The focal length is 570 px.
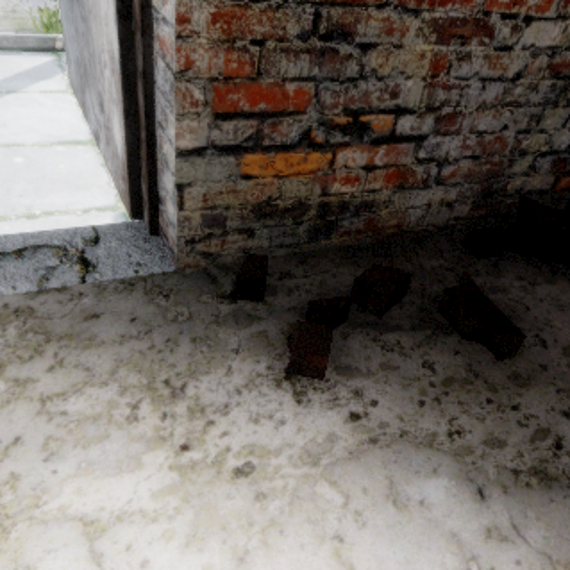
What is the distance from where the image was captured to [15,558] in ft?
3.66

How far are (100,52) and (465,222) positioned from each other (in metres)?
1.46

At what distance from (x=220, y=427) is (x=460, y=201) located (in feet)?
4.48

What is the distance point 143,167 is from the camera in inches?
75.6

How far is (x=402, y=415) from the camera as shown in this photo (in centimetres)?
152

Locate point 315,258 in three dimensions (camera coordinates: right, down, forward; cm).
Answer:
(12, -8, 205)

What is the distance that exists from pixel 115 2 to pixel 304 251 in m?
0.91

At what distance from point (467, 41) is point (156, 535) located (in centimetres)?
164

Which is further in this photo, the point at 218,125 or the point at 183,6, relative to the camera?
the point at 218,125

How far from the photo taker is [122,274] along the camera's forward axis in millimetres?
1845

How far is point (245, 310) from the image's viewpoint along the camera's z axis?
1785 mm

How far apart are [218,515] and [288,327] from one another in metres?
0.66

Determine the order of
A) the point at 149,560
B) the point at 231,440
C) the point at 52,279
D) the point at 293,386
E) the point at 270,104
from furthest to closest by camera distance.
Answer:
1. the point at 52,279
2. the point at 270,104
3. the point at 293,386
4. the point at 231,440
5. the point at 149,560

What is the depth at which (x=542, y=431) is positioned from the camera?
153 cm

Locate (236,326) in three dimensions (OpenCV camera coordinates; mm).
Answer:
(-138, 134, 1724)

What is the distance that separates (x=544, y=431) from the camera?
1.53 meters

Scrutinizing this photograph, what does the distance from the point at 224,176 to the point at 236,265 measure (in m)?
0.33

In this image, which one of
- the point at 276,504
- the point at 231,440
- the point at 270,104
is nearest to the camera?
the point at 276,504

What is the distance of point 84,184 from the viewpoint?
177 inches

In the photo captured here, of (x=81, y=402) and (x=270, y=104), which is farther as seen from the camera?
(x=270, y=104)

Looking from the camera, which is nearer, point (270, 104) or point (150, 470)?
point (150, 470)

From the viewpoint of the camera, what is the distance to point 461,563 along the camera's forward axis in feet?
3.92

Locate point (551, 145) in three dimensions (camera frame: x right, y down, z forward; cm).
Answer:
(106, -54, 226)
